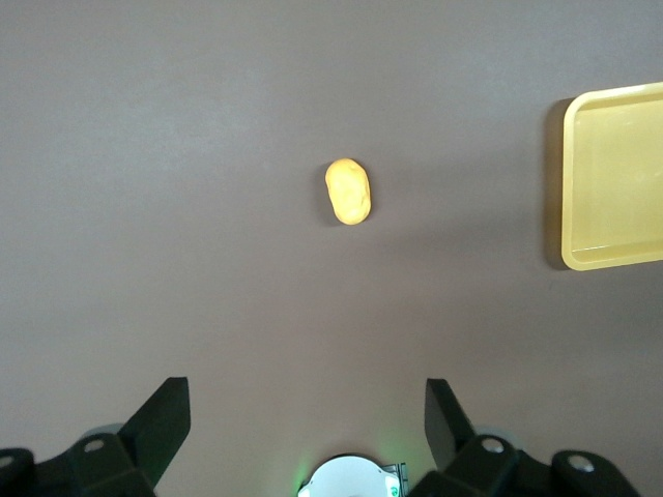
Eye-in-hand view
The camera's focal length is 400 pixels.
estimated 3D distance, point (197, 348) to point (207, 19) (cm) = 47.8
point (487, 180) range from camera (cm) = 59.5
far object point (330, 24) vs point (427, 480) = point (330, 24)
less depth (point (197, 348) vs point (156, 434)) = point (156, 434)
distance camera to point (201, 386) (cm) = 65.3
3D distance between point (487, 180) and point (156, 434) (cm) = 57.4
